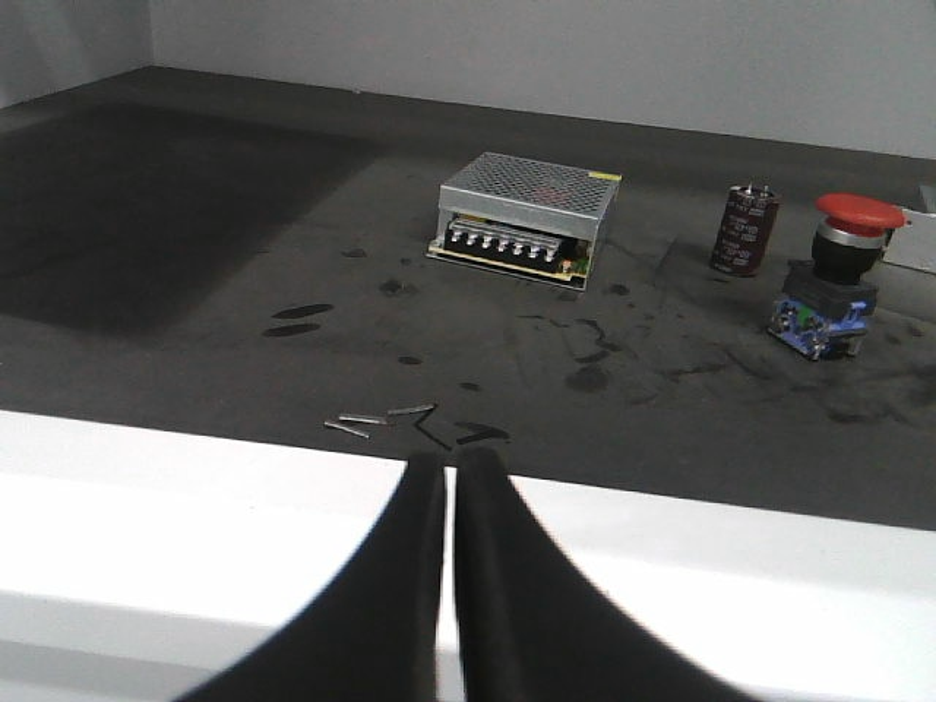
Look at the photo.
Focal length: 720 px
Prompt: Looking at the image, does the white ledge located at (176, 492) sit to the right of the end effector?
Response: no

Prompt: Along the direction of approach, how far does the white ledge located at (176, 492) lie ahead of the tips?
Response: 78 millimeters

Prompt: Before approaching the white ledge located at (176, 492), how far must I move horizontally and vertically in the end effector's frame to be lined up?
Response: left: 78 millimeters, then down: 52 millimeters

